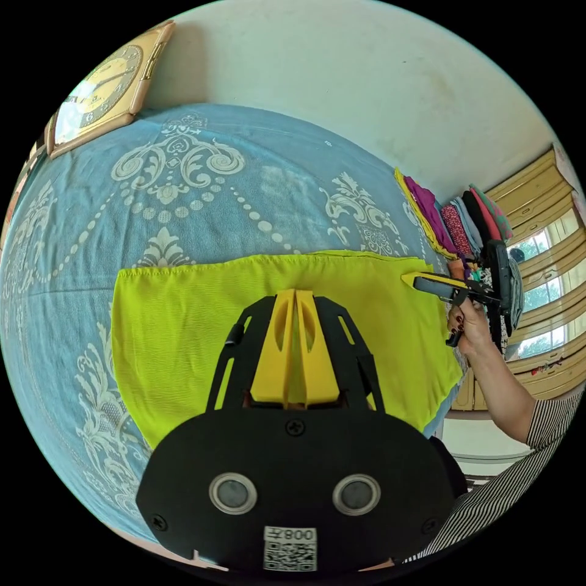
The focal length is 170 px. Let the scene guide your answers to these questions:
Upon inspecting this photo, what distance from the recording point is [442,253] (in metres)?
0.872

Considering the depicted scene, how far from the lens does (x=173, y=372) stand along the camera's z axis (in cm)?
19.8

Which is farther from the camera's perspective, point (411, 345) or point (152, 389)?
point (411, 345)

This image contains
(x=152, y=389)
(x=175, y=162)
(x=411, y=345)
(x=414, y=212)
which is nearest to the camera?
(x=152, y=389)

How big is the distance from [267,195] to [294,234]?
13.2 centimetres

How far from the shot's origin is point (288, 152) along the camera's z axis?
19.00 inches

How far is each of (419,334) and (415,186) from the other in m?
1.095

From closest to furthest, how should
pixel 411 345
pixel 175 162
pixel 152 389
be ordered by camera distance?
pixel 152 389 → pixel 175 162 → pixel 411 345

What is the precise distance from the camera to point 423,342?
0.500 metres

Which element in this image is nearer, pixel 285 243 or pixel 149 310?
pixel 149 310

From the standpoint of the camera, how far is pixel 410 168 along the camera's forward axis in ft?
3.314

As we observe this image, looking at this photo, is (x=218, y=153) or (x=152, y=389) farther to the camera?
(x=218, y=153)

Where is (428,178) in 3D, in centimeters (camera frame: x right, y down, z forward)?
(129.9, -113.8, 109.8)

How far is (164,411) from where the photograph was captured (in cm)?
16.9

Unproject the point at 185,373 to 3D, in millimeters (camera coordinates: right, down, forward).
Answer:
(-159, 112, 205)

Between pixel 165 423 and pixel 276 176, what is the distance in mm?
615

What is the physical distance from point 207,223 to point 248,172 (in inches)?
8.36

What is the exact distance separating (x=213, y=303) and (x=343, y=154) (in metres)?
0.894

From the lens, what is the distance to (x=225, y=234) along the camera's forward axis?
33.0 centimetres

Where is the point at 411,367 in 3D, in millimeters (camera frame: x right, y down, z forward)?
(374, 225, 442)

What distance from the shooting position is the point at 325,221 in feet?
1.513

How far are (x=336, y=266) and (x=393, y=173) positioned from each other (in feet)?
3.717

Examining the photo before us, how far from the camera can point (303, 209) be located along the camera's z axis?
17.18 inches
